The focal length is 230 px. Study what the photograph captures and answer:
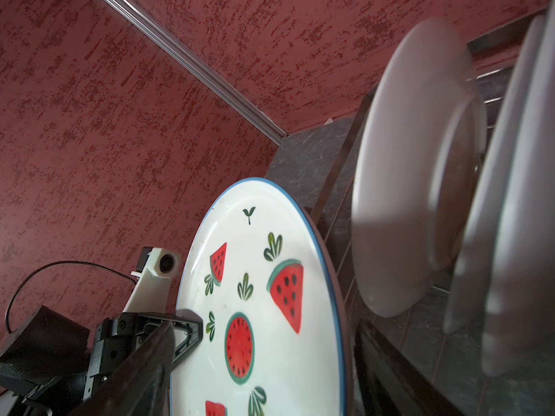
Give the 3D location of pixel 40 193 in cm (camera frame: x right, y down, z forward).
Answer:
(-55.5, -3.1, 50.6)

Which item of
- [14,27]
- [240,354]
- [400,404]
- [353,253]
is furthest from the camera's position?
[14,27]

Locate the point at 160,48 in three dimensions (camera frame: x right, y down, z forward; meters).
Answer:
(-0.320, -0.408, 0.607)

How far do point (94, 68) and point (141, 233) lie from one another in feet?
1.33

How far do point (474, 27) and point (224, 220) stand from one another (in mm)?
383

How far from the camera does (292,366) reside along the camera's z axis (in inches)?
4.95

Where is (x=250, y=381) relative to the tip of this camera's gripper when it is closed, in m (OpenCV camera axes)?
(-0.010, 0.057, 0.058)

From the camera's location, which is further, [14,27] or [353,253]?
[14,27]

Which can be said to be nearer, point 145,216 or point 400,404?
point 400,404

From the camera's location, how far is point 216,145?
708 mm

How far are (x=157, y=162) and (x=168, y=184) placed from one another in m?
0.06

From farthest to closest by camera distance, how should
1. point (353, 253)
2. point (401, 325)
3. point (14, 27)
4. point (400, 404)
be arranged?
point (14, 27), point (401, 325), point (353, 253), point (400, 404)

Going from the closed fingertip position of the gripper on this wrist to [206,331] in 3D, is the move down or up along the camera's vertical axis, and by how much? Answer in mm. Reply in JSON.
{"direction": "down", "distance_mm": 55}

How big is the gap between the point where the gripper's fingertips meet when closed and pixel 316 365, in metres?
0.04

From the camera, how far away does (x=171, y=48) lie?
1.976 ft

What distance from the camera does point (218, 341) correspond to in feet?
0.62

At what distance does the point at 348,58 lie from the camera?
426 millimetres

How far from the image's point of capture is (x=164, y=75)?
2.024 ft

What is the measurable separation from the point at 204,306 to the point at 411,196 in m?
0.19

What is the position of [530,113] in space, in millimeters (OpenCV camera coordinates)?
(71, -25, 70)

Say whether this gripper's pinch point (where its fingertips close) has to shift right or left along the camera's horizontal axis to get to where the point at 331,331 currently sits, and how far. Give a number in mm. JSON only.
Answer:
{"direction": "right", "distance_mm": 29}

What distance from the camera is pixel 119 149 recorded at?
0.58 m

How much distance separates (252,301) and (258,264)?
24 mm

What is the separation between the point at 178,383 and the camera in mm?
212

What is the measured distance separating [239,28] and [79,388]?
0.59 metres

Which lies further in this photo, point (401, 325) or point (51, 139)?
point (51, 139)

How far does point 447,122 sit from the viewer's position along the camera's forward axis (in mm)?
133
